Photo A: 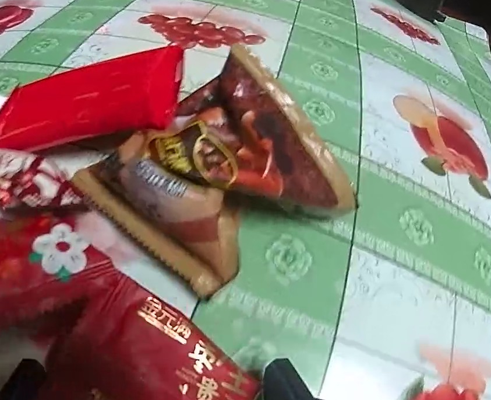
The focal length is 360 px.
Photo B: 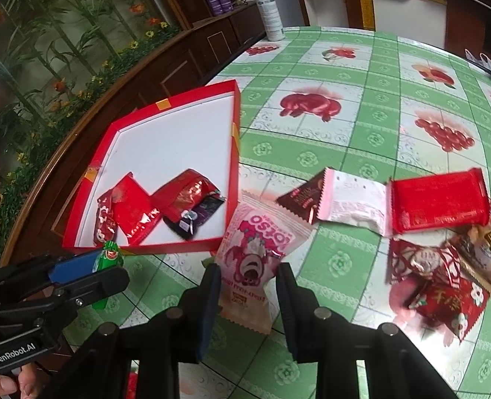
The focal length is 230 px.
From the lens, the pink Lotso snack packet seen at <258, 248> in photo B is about 11 cm away.
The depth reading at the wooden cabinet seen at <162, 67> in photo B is 96 cm.
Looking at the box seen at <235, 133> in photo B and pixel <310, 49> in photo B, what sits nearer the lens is the box seen at <235, 133> in photo B.
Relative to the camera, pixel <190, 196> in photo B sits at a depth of 22 cm.
